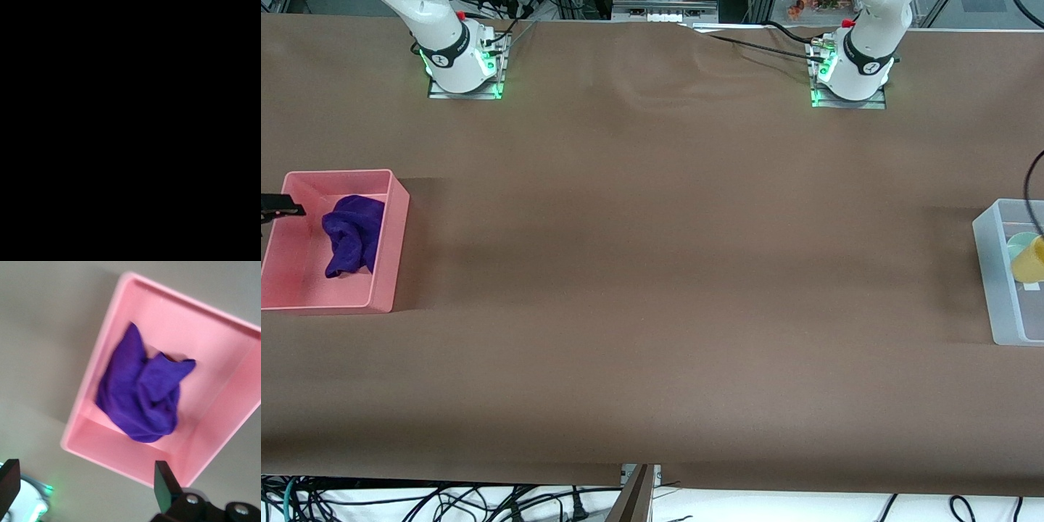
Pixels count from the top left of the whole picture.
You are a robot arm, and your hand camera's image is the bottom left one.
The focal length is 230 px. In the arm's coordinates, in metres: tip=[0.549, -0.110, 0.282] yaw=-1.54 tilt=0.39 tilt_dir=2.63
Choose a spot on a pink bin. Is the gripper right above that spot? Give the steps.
Pink bin: pixel (98, 357)
Where the gripper would land: (129, 350)
Gap right in the picture ≈ -0.039 m
Gap up in the picture ≈ 0.010 m (as if seen from straight overhead; perspective puts the point's pixel below the landing spot)
Picture right, in the arm's axes = (cos(yaw), sin(yaw)) = (cos(-1.54), sin(-1.54)) = (0.031, -1.000)
Picture up, in the arm's axes = (-sin(yaw), cos(yaw)) = (1.000, 0.031)
Move = gap right × picture right + gap up × picture up = -0.039 × (0.031, -1.000) + 0.010 × (1.000, 0.031) = (0.009, 0.039) m
Goal = tip + move = (0.549, -0.110) + (0.009, 0.039) = (0.558, -0.071) m
Distance to move = √(0.009² + 0.039²) = 0.040 m
Lined up (within 0.02 m)? 0.040 ≥ 0.02, so no
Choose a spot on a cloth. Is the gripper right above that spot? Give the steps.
Cloth: pixel (142, 393)
Where the gripper would land: (129, 350)
Gap right in the picture ≈ 0.028 m
Gap up in the picture ≈ -0.076 m
Picture right, in the arm's axes = (cos(yaw), sin(yaw)) = (cos(-1.54), sin(-1.54)) = (0.031, -1.000)
Picture up, in the arm's axes = (-sin(yaw), cos(yaw)) = (1.000, 0.031)
Move = gap right × picture right + gap up × picture up = 0.028 × (0.031, -1.000) + (-0.076) × (1.000, 0.031) = (-0.075, -0.030) m
Goal = tip + move = (0.549, -0.110) + (-0.075, -0.030) = (0.474, -0.140) m
Distance to move = √((-0.075)² + (-0.030)²) = 0.081 m
Lined up (within 0.02 m)? 0.081 ≥ 0.02, so no
